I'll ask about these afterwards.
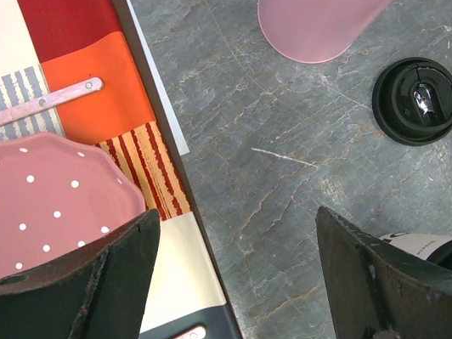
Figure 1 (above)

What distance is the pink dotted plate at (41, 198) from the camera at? ~0.314m
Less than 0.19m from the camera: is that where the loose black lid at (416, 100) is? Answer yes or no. no
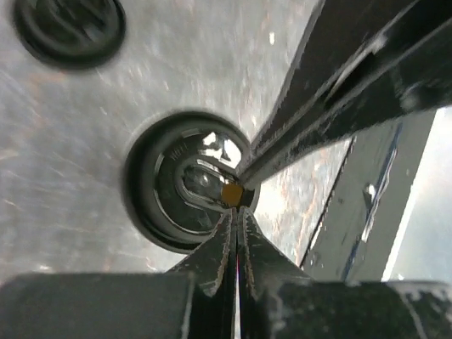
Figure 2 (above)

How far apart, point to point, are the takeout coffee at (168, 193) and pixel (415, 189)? ~0.383m
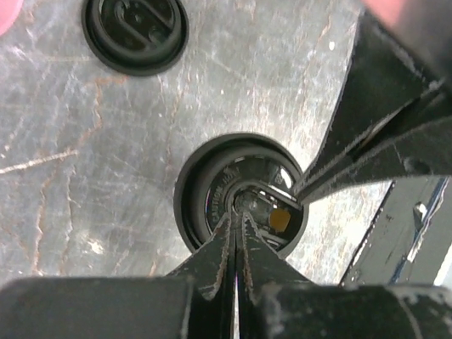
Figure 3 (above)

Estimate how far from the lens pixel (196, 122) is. ~0.311m
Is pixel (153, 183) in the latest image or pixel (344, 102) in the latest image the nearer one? pixel (344, 102) in the latest image
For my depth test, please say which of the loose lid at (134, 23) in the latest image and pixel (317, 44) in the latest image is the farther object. pixel (317, 44) in the latest image
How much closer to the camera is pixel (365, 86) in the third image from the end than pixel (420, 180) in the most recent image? 0.053m
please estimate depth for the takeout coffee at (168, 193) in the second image ~0.187m
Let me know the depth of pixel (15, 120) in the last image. ~0.269m
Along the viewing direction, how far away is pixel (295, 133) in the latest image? ~0.340m
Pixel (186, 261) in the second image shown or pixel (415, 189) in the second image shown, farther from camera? pixel (415, 189) in the second image shown
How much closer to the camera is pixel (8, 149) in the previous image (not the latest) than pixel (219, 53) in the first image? 0.063m
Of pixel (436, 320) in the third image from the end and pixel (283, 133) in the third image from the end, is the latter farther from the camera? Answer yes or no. yes
